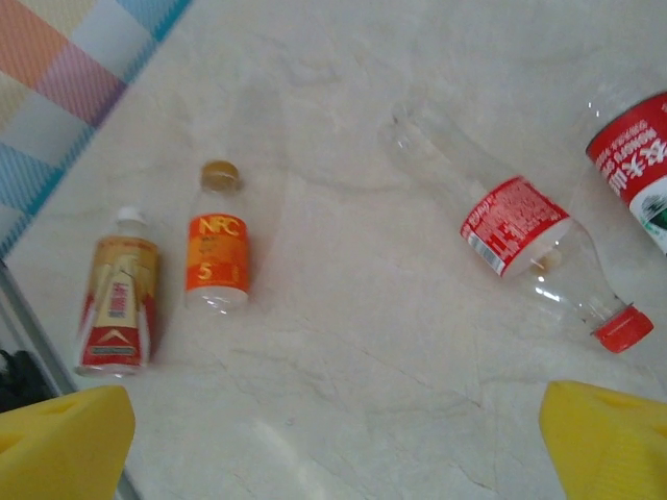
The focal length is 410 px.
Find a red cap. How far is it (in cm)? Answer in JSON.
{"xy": [628, 327], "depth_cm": 24.8}
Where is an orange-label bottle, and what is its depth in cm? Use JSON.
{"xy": [219, 234], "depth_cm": 38.4}
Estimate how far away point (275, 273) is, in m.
0.411
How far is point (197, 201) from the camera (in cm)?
48.2
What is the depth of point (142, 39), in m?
0.640
